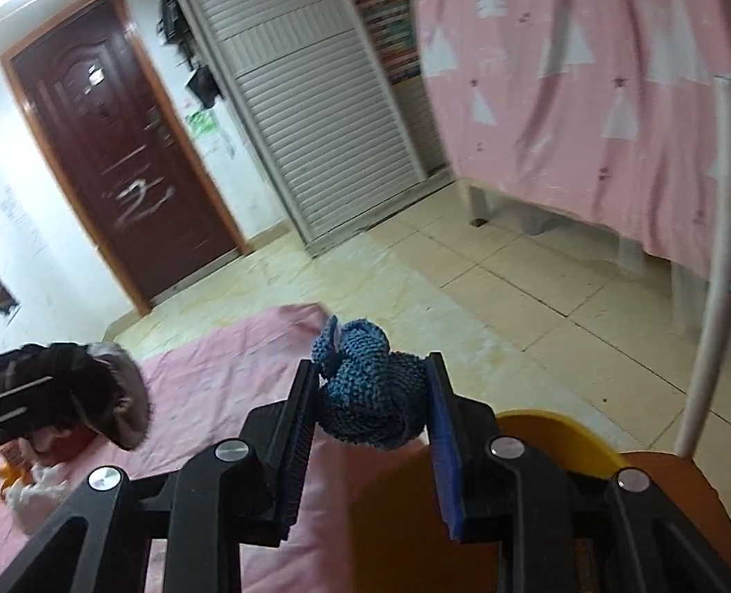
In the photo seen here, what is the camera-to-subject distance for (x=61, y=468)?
0.942 feet

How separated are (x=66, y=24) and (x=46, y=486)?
281.0cm

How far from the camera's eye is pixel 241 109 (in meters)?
1.829

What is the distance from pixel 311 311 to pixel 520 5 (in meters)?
1.214

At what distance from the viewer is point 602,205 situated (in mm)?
1076

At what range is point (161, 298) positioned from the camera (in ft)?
8.790

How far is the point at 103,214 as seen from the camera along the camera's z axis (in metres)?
2.320

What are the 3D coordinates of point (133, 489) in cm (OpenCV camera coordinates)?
(-4.7, 4.0, 7.1)

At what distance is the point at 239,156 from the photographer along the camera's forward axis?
2485 mm

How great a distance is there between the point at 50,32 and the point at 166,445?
9.364 ft

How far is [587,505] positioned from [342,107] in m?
2.193

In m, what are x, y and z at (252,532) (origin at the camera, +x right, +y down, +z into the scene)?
(-0.021, 0.045, 0.069)

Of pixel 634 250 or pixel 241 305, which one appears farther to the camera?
pixel 241 305

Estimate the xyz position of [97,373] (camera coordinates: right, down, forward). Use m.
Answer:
(-0.109, 0.033, 0.147)

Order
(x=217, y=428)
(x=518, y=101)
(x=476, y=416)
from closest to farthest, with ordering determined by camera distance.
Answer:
(x=476, y=416)
(x=217, y=428)
(x=518, y=101)

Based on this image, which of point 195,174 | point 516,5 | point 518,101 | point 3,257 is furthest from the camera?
point 195,174

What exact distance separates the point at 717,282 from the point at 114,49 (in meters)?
2.891

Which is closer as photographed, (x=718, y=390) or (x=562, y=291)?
(x=718, y=390)

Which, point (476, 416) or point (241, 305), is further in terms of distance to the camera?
point (241, 305)

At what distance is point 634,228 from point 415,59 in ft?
5.389

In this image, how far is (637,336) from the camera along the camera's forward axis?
104.4 cm

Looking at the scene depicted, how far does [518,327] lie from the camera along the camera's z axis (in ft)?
4.265

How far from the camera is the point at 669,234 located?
866 millimetres
